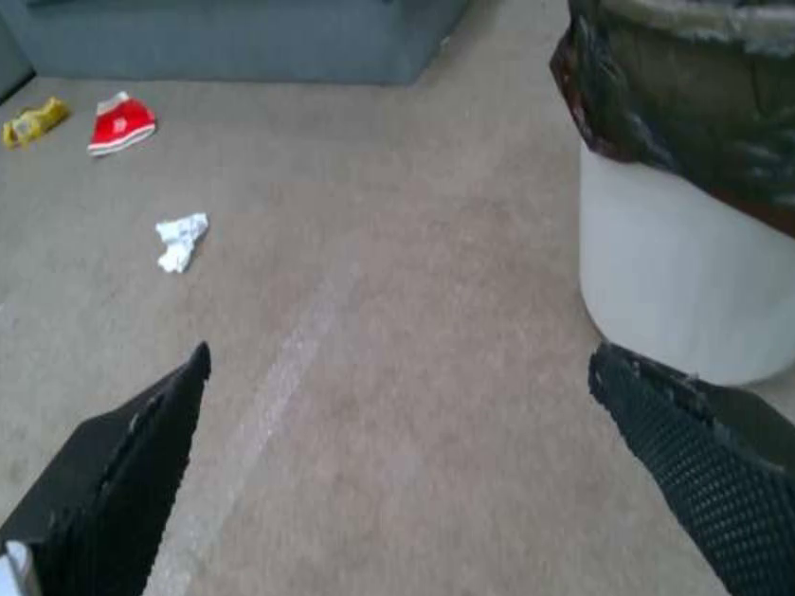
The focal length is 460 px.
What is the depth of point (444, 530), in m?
0.42
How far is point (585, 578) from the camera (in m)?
0.36
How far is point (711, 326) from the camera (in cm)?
34.4
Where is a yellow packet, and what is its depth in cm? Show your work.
Location: (34, 121)
Edges: (2, 140), (66, 105)
Size in pixels = √((66 − 2)² + (140 − 105)²) = 73 px
True size ≈ 19.5 cm
Distance = focal length × true size ÷ size in pixels = 460 × 19.5 ÷ 73 = 122.9 cm
